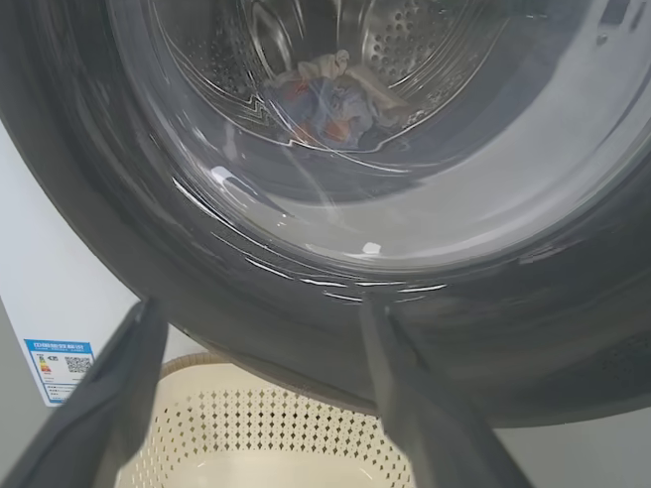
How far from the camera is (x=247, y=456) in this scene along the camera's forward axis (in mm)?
519

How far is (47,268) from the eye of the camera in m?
0.40

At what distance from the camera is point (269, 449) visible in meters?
0.52

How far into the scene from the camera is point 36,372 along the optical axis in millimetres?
481

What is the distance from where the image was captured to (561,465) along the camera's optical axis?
22.25 inches

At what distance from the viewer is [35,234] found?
377 millimetres

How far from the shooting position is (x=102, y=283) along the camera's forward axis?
16.34 inches

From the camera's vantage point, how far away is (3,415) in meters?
0.52

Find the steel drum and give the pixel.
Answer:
(407, 34)

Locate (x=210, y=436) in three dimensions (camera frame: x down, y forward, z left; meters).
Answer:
(0.202, 0.505, 0.120)

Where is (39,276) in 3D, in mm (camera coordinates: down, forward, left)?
(29, 404, 251)
